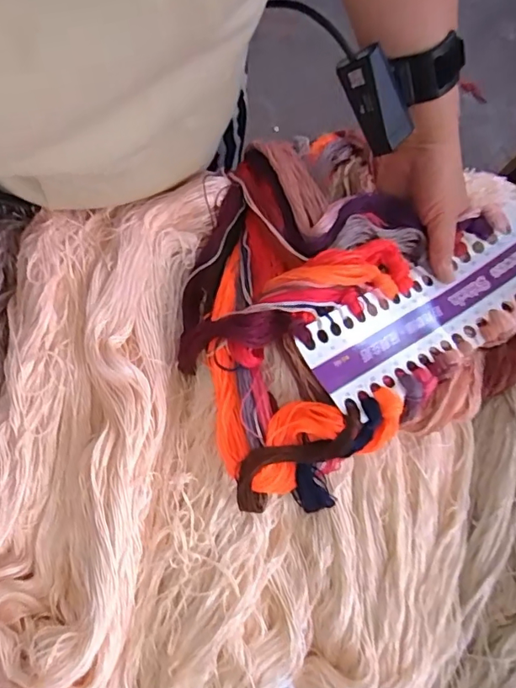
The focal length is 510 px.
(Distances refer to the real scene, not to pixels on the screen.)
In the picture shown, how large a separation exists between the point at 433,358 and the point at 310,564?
193mm

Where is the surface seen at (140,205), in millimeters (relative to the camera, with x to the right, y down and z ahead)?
(-104, -119, 440)

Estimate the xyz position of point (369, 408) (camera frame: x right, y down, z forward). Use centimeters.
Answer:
(8.2, 4.9, 38.4)

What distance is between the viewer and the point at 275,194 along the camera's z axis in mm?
435

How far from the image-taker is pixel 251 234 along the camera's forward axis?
0.43 meters

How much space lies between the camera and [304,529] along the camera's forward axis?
41.2cm

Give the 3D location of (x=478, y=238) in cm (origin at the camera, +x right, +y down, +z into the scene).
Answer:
(18.8, -8.9, 45.1)

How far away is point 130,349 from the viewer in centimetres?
43.0

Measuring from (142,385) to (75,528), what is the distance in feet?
0.42

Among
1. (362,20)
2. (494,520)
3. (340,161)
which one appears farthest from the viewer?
(340,161)

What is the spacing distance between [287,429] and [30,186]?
26.8 cm

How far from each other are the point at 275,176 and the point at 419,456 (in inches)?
10.31

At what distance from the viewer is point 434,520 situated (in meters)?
0.41

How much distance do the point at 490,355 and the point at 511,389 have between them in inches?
1.25

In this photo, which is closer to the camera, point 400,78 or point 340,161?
point 400,78

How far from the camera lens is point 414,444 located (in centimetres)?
41.9

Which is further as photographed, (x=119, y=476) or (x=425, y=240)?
(x=425, y=240)

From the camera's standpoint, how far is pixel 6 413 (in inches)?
16.28

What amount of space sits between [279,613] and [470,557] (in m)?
0.16

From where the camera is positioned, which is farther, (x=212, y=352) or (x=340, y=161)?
(x=340, y=161)

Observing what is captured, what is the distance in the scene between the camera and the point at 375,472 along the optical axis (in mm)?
413

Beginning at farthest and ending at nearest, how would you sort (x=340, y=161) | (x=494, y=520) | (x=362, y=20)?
(x=340, y=161)
(x=494, y=520)
(x=362, y=20)

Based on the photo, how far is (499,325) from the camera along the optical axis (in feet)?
1.43
